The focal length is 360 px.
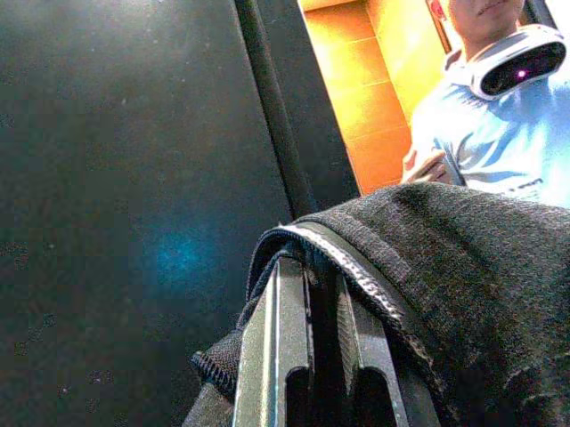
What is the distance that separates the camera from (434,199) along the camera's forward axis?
9.7 centimetres

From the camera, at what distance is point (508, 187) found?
0.715 metres

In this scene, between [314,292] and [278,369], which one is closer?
[278,369]

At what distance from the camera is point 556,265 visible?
0.239ft

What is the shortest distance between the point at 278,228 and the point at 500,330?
0.059m

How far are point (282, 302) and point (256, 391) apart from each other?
21 millimetres

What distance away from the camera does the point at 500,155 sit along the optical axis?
0.734 meters

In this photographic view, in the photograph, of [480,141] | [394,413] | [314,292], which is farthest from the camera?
[480,141]

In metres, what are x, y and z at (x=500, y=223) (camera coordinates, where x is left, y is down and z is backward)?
(-0.049, 0.003, -0.083)

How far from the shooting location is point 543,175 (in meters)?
0.685

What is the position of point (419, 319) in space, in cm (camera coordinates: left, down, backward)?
(-2.7, 2.2, -7.3)

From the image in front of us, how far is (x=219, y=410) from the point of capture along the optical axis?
0.255 ft

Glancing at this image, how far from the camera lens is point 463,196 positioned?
3.69 inches

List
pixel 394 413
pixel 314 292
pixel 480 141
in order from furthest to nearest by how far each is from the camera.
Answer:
pixel 480 141 > pixel 314 292 > pixel 394 413

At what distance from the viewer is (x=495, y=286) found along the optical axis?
7.6 centimetres

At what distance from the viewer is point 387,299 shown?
73mm

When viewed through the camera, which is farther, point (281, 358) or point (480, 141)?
point (480, 141)

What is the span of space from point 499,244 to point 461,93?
2.711 feet

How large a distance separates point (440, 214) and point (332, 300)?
0.120ft

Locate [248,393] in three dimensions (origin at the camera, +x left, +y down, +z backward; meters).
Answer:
(0.007, 0.032, -0.063)

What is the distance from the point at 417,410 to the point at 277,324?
0.029 meters

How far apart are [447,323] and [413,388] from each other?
16mm

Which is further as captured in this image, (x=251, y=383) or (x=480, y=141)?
(x=480, y=141)
